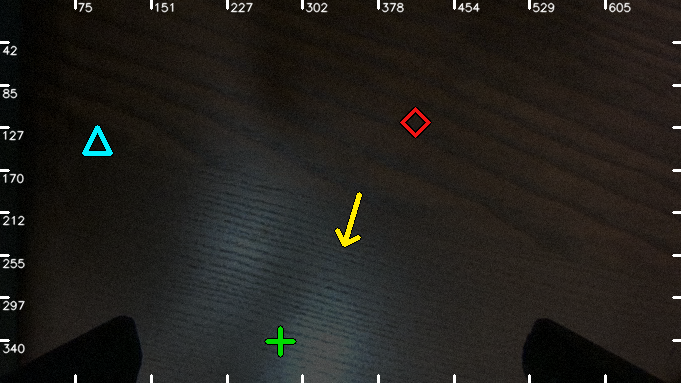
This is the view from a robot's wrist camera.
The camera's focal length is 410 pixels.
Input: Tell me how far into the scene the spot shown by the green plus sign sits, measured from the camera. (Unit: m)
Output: ~0.207 m
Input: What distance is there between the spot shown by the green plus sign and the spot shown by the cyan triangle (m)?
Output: ~0.130 m
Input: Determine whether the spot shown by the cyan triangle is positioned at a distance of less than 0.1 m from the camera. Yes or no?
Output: No
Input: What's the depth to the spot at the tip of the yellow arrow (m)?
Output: ~0.193 m
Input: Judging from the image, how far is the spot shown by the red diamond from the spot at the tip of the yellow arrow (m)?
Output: ~0.065 m
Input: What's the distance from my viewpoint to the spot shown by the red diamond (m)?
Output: ~0.178 m
